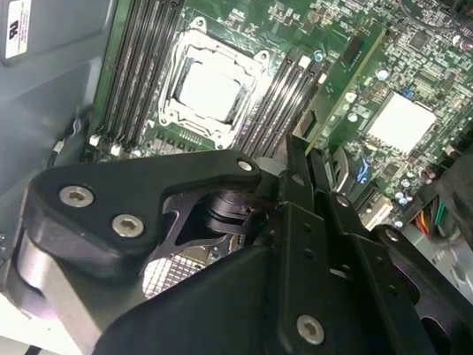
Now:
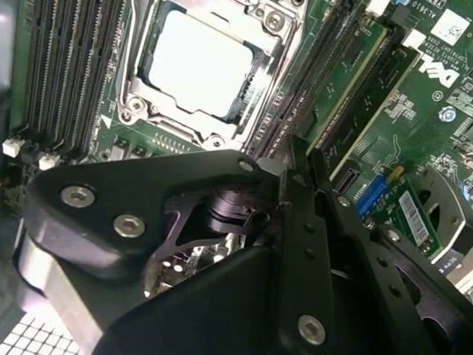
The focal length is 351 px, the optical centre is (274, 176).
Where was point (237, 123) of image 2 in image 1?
[231, 124]
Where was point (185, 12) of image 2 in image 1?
[201, 64]
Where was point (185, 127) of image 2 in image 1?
[200, 127]
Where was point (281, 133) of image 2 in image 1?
[257, 129]
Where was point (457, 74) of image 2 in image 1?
[355, 95]
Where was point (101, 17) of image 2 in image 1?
[153, 65]
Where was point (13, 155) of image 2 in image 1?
[95, 144]
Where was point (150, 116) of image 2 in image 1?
[179, 120]
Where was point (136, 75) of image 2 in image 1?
[172, 97]
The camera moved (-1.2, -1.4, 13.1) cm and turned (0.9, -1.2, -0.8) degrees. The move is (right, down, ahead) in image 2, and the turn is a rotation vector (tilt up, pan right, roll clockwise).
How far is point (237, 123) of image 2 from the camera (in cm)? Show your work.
Match in image 1: (231, 124)
Lens distortion: small
Without the rotation = (231, 124) rotated by (-0.9, 1.2, 0.8) degrees = (239, 129)
Parallax in y = 129 − 123 = 6 px, too small to triangulate
Depth by eye ≈ 18.5 cm
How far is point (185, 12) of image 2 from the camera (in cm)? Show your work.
Match in image 1: (201, 64)
Lens distortion: small
Without the rotation = (201, 64) rotated by (-0.9, 1.2, 0.8) degrees = (210, 70)
Parallax in y = 70 − 12 = 58 px
Pixels from centre = 70 − 176 = -106 px
Depth = (focal length × move down − pixels from centre × move ahead) ÷ parallax = (351 × (-1.4) − (-106) × 13.1) ÷ 58 = (-491.4 − (-1388.6)) ÷ 58 = 897.2 ÷ 58 = 15.5 cm
